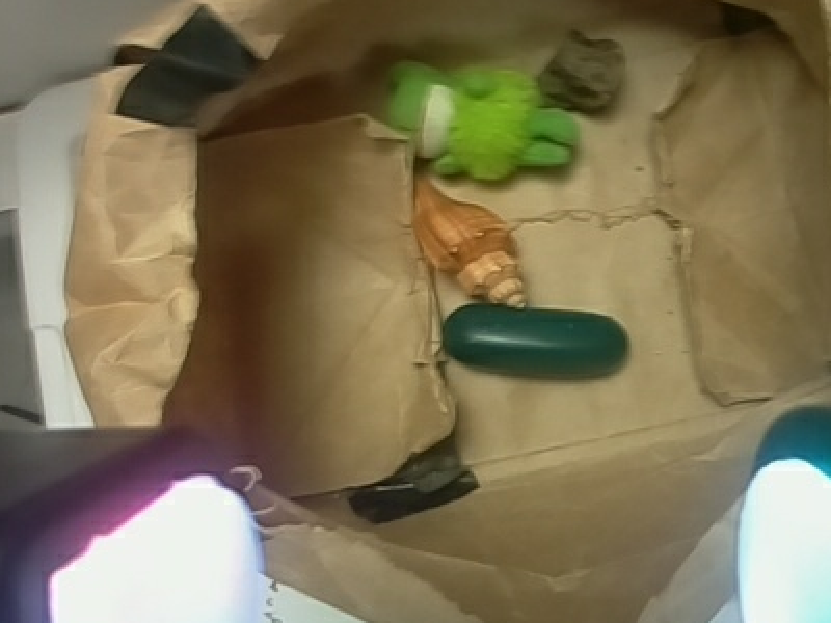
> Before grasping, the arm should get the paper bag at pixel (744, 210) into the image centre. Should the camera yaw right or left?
right
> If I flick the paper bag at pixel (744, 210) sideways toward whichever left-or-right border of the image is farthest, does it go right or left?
left
